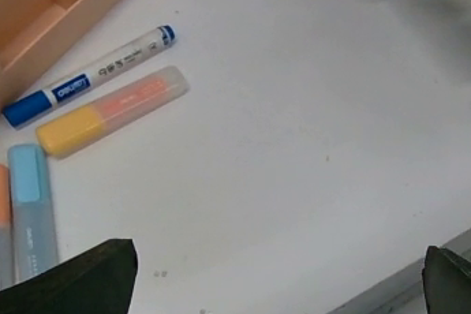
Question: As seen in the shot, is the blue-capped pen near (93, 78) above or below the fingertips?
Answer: In the shot, the blue-capped pen near (93, 78) is above the fingertips.

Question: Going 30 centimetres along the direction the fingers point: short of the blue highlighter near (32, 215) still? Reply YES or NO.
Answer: NO

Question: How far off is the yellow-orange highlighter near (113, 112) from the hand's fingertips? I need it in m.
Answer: Looks like 0.289 metres.

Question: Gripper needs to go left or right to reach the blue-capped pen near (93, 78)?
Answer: Going by the photo, left.

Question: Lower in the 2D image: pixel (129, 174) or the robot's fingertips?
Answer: In the 2D image, the robot's fingertips appear lower than pixel (129, 174).

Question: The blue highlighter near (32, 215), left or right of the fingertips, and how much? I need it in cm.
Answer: For the blue highlighter near (32, 215): 17.4 centimetres left.

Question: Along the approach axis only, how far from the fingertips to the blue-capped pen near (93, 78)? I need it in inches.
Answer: About 9.5 inches.

